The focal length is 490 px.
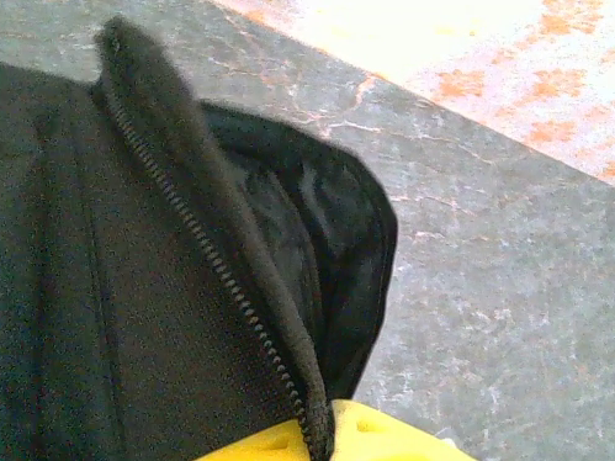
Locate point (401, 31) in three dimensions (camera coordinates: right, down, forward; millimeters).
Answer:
(85, -181, 447)

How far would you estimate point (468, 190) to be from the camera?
53.7 cm

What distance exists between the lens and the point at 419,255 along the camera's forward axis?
1.597 feet

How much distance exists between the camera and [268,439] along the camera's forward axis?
0.078m

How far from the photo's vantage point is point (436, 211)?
0.509 m

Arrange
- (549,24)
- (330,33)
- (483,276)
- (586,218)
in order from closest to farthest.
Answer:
1. (549,24)
2. (330,33)
3. (483,276)
4. (586,218)

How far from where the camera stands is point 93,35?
1.242 ft

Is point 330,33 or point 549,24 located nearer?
point 549,24

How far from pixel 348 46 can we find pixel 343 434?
45.2 cm

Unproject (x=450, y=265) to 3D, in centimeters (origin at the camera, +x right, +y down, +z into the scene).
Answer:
(15.0, 3.7, 50.4)

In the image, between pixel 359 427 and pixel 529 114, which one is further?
pixel 529 114

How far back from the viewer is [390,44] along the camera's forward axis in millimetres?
467

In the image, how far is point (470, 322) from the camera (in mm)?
503

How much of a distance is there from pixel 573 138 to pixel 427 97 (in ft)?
0.635

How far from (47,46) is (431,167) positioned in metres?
0.364

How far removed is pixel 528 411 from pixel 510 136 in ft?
1.049

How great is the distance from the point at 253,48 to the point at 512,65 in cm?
24.8

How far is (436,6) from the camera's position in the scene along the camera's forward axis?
1.358ft

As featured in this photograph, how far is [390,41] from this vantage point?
46.1 centimetres

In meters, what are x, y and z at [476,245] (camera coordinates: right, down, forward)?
(0.185, 0.017, 0.527)

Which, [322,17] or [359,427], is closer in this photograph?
[359,427]

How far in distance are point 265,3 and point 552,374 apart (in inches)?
19.74

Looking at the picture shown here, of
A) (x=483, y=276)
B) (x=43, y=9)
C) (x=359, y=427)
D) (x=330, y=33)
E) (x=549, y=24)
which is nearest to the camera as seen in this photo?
(x=359, y=427)
